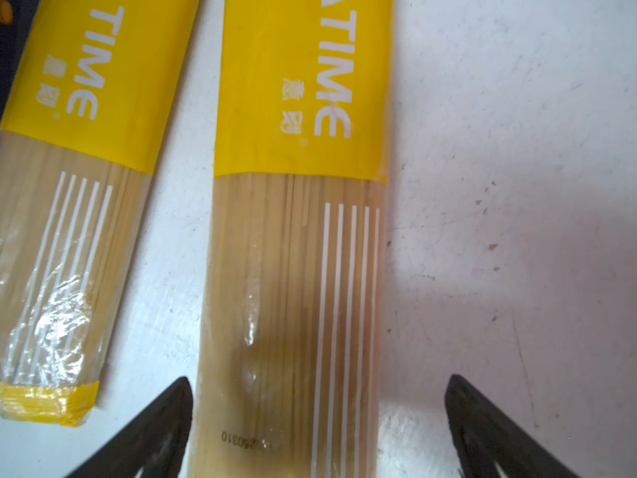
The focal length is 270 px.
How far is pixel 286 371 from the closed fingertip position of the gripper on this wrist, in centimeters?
1.3

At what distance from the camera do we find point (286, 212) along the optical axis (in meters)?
0.110

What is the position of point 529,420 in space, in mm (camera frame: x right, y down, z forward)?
(93, 75, 119)

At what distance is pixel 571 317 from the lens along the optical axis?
120 millimetres

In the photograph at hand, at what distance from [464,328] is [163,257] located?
15.6 cm

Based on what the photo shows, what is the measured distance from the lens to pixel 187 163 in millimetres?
146

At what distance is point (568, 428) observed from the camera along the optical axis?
11.7 centimetres

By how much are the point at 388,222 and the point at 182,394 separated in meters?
0.106

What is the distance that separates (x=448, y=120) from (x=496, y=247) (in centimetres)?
6.1

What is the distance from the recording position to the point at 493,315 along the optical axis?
0.406 feet

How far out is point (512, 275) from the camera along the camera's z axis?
12.4cm

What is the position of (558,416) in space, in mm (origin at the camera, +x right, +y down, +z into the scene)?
(105, 72, 118)

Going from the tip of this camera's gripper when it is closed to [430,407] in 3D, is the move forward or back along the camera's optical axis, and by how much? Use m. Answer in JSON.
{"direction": "forward", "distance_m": 0.030}

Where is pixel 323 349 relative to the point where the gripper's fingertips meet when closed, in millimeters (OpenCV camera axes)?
(4, -10, 9)

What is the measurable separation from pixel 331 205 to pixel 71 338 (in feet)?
0.458

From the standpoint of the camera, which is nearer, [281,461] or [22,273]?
[281,461]

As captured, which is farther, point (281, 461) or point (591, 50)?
point (591, 50)

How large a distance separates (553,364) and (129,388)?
209mm

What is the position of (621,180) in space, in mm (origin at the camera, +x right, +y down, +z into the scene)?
(134, -24, 120)

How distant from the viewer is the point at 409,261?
0.129 meters

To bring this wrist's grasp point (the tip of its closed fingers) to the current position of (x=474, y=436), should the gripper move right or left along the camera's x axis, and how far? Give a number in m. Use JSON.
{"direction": "right", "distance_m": 0.048}

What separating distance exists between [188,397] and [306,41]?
0.453ft

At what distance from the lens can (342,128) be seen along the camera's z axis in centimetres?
11.2

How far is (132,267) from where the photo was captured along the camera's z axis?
14.7cm
